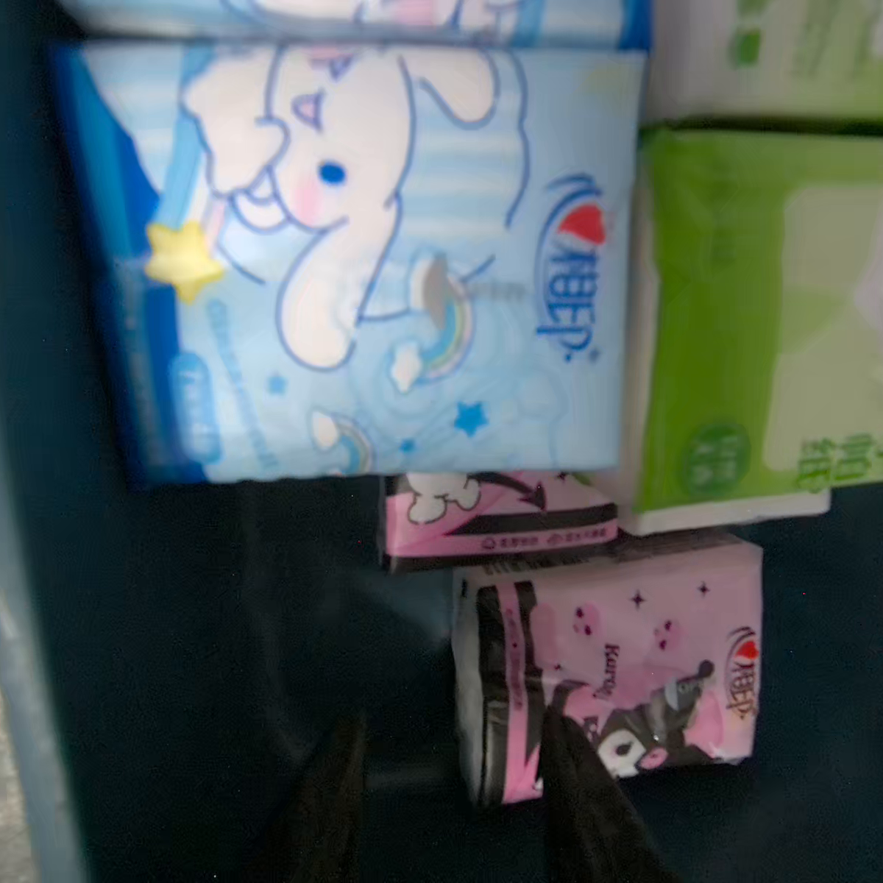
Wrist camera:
1. Suppose a robot drags the green pack near (824, 299) a little to the left. Relative to the image, is that toward the centre or away from the centre?
A: toward the centre B: away from the centre
A
2. Compared with the pink pack near (623, 642), does the green pack near (824, 299) need the focus ring turned more toward minimum focus?
A: yes B: no
A
3. Were the photo printed and hung upside down on a wall, which of the green pack near (824, 299) or the pink pack near (623, 642) would be seen nearer the ceiling?
A: the pink pack B: the green pack
A
4. Rotating the image by a half turn, which half holds the pink pack near (623, 642), left or right?
A: left B: right
A
5. Were the photo reflected across its vertical midline, where would the green pack near (824, 299) end up, left or right?
A: left B: right
A
